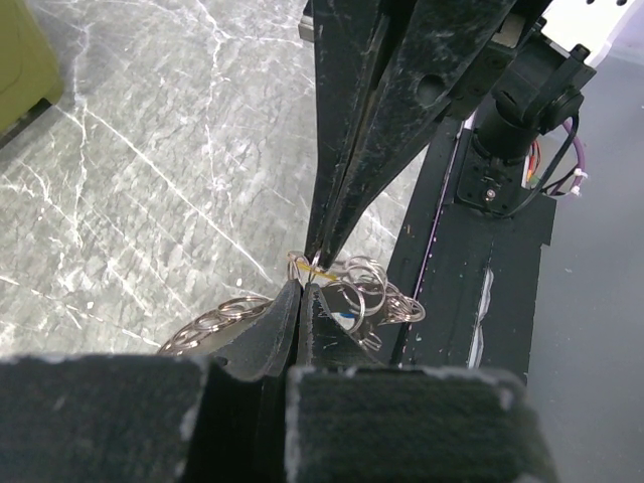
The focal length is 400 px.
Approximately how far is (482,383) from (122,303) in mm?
403

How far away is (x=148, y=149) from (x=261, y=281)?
0.218 metres

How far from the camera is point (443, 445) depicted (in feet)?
0.096

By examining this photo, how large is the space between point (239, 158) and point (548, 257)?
0.362 m

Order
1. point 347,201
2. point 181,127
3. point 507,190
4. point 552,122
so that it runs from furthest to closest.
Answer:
point 181,127
point 507,190
point 552,122
point 347,201

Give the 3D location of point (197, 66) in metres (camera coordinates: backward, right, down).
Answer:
(-0.530, -0.167, -0.240)

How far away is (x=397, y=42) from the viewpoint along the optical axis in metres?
0.103

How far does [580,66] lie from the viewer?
338mm

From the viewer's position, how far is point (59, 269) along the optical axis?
1.278ft

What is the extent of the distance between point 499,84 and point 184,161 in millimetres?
348

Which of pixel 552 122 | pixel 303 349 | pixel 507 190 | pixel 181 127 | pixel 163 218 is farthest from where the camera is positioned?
pixel 181 127

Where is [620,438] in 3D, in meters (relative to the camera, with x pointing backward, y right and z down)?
(-0.343, 0.263, 0.171)

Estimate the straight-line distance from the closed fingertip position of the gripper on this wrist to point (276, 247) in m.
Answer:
0.268

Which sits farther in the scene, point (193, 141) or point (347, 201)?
point (193, 141)

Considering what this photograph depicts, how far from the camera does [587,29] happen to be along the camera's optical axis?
33.0 centimetres

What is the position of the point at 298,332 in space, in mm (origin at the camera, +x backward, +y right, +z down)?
(-99, -6, 22)

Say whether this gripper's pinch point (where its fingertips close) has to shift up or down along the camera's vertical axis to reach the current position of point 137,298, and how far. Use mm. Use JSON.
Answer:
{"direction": "down", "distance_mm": 35}

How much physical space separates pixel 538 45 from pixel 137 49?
49.7 centimetres

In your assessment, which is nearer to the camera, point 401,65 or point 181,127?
point 401,65

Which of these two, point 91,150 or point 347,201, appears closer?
point 347,201

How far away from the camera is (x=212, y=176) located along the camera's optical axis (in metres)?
0.449

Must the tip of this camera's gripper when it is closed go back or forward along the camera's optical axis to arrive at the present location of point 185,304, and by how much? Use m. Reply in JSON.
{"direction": "forward", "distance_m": 0.231}

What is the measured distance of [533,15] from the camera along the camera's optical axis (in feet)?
0.384

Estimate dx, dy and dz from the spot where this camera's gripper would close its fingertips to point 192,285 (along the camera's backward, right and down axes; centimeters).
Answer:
(-24.0, -12.1, 2.3)

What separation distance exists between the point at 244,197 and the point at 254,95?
0.160m

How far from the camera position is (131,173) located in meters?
0.446

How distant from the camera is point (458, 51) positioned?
0.095 m
